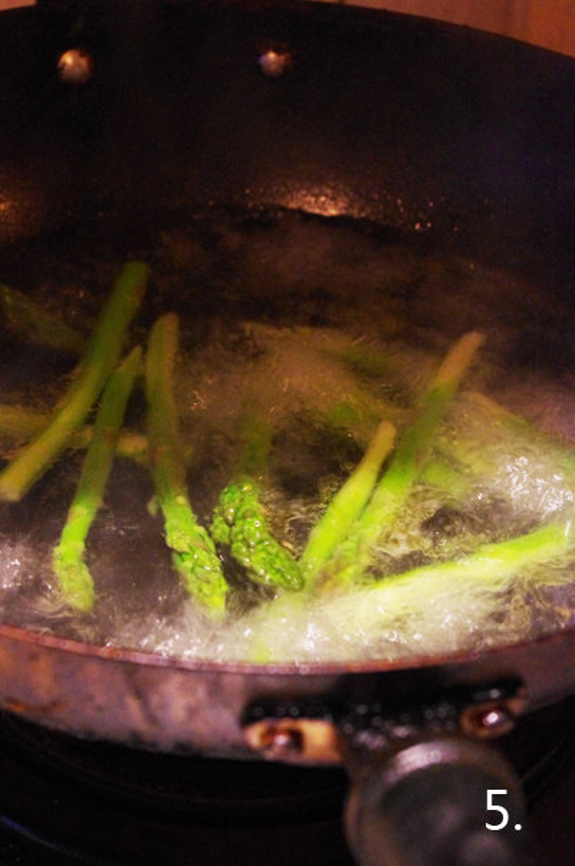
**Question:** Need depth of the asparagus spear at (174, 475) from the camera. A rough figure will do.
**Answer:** 47 cm

